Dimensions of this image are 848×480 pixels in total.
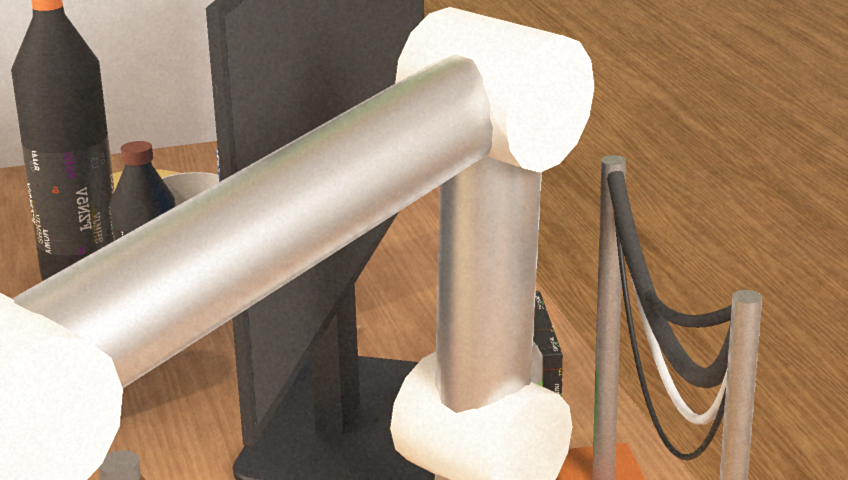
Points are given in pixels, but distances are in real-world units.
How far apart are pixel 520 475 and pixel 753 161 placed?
8.912 feet

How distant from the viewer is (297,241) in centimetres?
85.7

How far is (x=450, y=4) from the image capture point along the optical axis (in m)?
4.867

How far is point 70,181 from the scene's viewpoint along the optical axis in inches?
62.73

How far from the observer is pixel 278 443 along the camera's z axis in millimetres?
1350

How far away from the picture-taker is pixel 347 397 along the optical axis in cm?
136.5

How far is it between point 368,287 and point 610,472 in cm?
44.4

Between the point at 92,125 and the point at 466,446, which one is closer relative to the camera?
the point at 466,446

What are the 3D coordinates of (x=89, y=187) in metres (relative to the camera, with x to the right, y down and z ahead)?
(-0.344, -0.054, 1.605)

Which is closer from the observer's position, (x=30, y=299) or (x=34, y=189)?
(x=30, y=299)

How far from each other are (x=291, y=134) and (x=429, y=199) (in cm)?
72.1

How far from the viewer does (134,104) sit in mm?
1966

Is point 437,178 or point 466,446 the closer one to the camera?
point 437,178

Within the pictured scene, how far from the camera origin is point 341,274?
1278 millimetres

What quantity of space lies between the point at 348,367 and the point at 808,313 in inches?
71.93

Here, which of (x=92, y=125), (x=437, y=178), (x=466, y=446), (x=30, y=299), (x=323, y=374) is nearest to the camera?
(x=30, y=299)

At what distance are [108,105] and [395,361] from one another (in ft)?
2.200

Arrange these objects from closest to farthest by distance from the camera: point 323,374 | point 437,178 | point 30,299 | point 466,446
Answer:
point 30,299, point 437,178, point 466,446, point 323,374

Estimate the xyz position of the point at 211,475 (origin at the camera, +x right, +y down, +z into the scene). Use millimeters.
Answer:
(-180, 200, 1326)

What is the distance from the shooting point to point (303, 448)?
1.342m

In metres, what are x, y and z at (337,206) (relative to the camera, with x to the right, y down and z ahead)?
(-0.049, -0.019, 0.877)

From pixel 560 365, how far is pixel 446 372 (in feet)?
0.960

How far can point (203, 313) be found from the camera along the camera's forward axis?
81.6 centimetres
